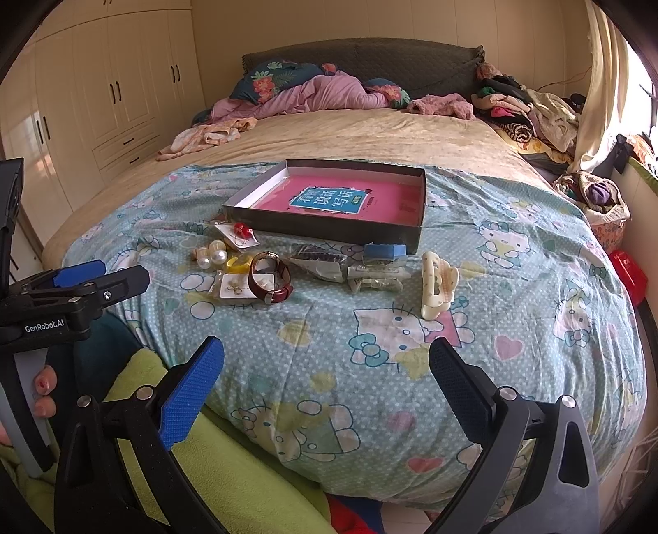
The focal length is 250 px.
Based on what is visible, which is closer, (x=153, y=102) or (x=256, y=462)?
(x=256, y=462)

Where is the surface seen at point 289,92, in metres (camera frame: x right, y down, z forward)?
(-0.241, -1.132, 1.313)

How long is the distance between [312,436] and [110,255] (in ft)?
1.637

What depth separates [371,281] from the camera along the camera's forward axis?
27.5 centimetres

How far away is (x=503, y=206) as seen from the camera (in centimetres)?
39.7

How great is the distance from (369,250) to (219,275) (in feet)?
0.619

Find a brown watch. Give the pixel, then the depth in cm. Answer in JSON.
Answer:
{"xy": [271, 279], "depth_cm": 29.9}

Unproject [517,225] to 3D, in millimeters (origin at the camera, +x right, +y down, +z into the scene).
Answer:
(312, -72, 323)

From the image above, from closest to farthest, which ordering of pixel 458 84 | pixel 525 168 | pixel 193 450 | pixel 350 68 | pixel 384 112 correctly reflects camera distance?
1. pixel 193 450
2. pixel 525 168
3. pixel 384 112
4. pixel 458 84
5. pixel 350 68

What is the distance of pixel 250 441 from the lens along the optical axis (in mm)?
239

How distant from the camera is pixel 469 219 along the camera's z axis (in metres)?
0.351

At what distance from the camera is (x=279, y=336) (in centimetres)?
24.4

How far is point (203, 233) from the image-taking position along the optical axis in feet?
1.242

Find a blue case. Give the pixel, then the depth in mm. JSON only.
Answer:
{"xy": [384, 250], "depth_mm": 273}

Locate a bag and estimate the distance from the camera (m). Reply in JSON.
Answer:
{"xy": [242, 231], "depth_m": 0.340}

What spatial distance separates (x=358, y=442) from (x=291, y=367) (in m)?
0.094

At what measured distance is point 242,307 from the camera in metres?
0.275

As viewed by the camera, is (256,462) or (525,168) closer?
(256,462)

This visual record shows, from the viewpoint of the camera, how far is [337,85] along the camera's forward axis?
127.5 cm

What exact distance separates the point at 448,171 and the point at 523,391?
490mm
